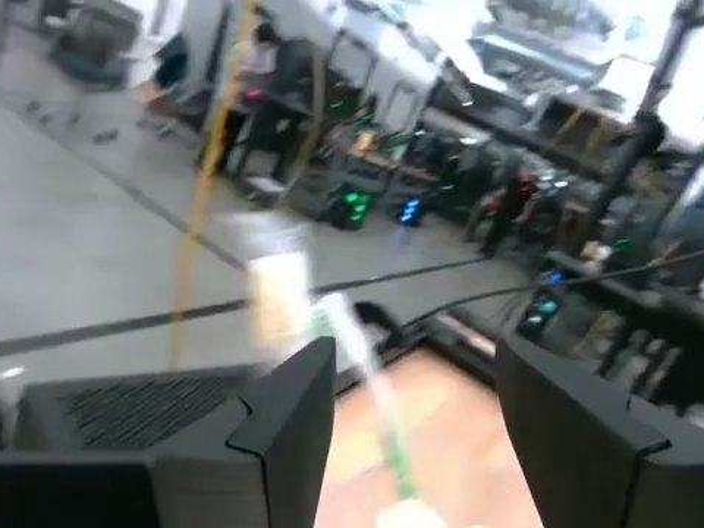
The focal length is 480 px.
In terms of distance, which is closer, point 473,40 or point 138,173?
point 138,173

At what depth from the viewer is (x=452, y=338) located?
596 mm

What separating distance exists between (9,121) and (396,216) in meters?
3.439

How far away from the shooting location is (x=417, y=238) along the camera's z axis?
202.13 inches

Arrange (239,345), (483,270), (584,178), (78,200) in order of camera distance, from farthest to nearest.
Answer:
(483,270) > (584,178) > (78,200) > (239,345)

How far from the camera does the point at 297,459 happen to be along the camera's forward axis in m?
0.073

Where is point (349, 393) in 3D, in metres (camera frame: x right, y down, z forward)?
(-0.002, 0.109, 0.399)

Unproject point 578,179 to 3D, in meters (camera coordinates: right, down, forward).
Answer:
(2.220, -0.825, 4.561)

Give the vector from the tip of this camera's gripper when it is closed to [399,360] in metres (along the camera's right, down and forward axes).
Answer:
(0.037, 0.082, 0.394)

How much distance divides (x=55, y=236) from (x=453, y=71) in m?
3.874

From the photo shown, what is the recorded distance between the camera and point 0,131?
317.8 cm

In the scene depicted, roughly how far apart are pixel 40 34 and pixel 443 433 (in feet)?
16.299

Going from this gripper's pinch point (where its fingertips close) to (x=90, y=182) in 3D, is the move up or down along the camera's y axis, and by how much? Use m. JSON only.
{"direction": "up", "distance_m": 0.533}

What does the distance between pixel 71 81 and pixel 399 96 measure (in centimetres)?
296.7

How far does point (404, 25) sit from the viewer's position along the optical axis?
4618 millimetres

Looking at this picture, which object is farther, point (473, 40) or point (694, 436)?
point (473, 40)

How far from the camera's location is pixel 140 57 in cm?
444.0

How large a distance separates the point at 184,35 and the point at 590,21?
12.043ft

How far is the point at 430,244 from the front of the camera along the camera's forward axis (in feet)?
16.789

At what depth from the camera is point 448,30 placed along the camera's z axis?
15.100 feet

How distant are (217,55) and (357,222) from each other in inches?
83.41

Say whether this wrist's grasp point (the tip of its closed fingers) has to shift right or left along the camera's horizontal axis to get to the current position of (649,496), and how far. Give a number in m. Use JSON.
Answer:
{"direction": "right", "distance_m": 0.021}

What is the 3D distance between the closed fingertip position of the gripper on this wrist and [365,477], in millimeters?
237

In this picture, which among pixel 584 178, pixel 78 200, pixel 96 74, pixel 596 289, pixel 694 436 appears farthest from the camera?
pixel 584 178

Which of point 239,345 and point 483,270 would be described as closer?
point 239,345

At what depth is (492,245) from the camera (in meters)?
4.957

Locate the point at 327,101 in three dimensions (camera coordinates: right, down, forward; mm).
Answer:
(-230, -1569, 4623)
